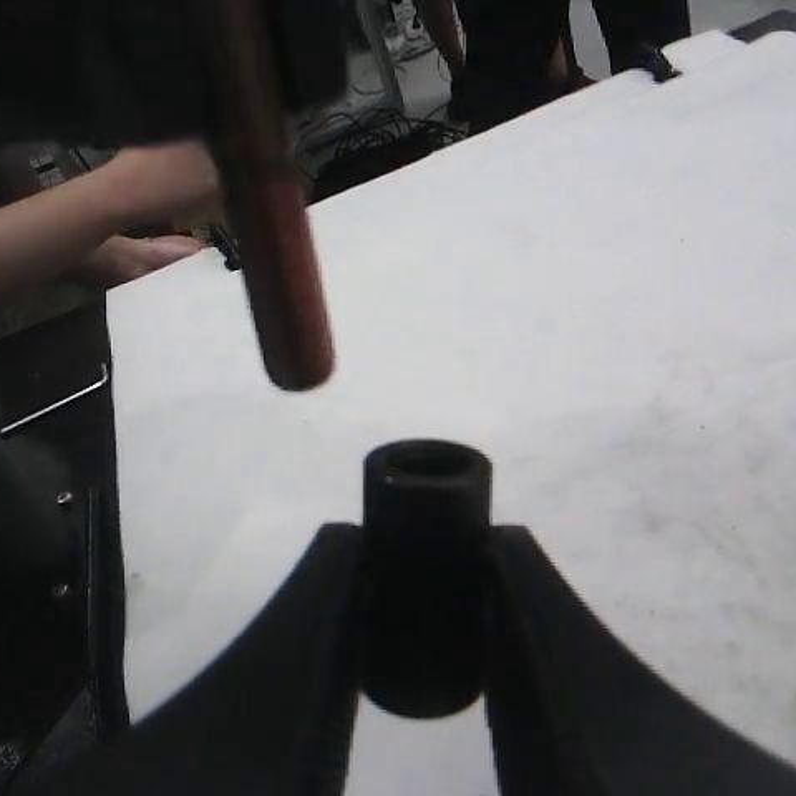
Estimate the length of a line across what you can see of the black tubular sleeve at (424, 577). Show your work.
Physical size ≈ 3.7 cm
Edges: (422, 718), (427, 440)
Size in the image = √((427 − 422)² + (718 − 440)²) = 278 px
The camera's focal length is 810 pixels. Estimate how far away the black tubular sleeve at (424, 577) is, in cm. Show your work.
Depth = focal length × physical size / size in the image = 810 × 3.7 / 278 = 10.8 cm
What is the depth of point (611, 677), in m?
0.079
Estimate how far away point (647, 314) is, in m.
0.470
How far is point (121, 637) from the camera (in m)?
0.388
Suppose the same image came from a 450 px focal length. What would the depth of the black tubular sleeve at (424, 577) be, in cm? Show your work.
Depth = focal length × physical size / size in the image = 450 × 3.7 / 278 = 6.0 cm
